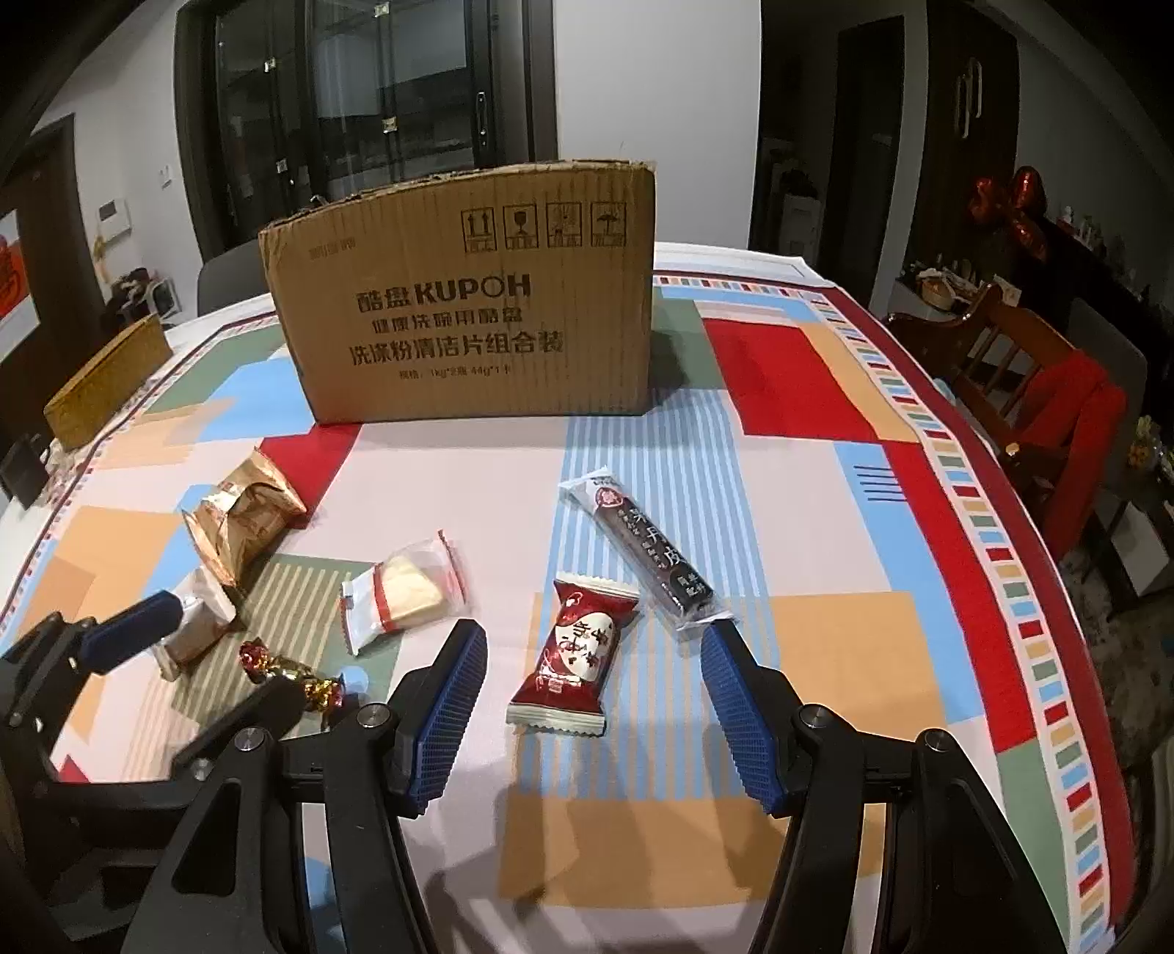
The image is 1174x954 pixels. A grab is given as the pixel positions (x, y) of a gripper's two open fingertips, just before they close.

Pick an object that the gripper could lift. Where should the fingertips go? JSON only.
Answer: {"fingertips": [[402, 524], [418, 676]]}

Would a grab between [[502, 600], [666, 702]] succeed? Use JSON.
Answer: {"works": true}

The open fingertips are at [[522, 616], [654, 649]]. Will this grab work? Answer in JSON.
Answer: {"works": true}

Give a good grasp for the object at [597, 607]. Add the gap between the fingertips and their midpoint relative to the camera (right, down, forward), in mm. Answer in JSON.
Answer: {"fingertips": [[522, 644], [638, 670]], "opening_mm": 46, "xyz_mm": [-6, 58, 167]}

